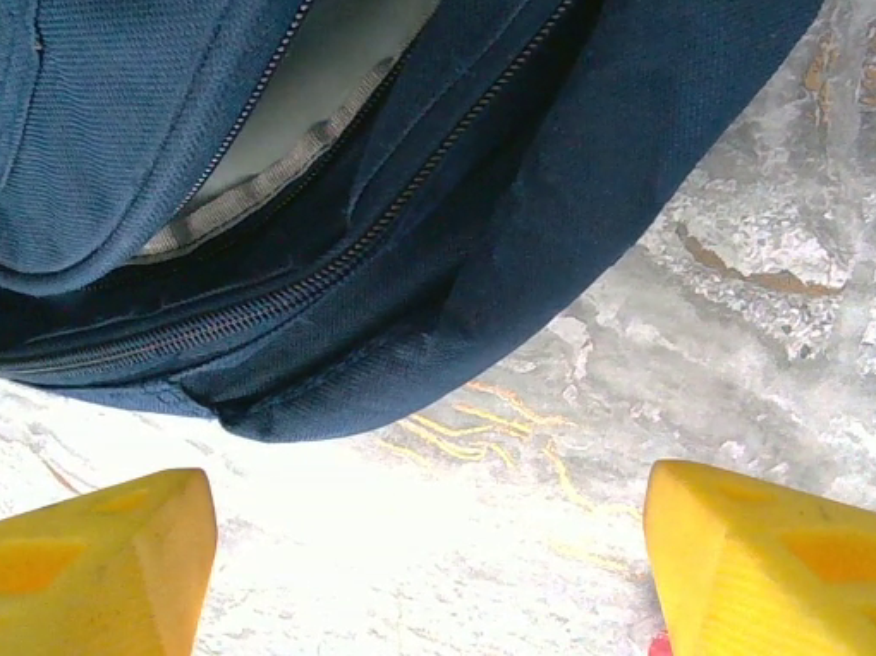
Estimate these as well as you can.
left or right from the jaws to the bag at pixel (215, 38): left
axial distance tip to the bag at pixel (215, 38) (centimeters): 4.2
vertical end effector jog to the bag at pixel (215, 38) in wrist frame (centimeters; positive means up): 5.6
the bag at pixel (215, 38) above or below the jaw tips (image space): above
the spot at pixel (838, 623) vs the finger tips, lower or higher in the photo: lower
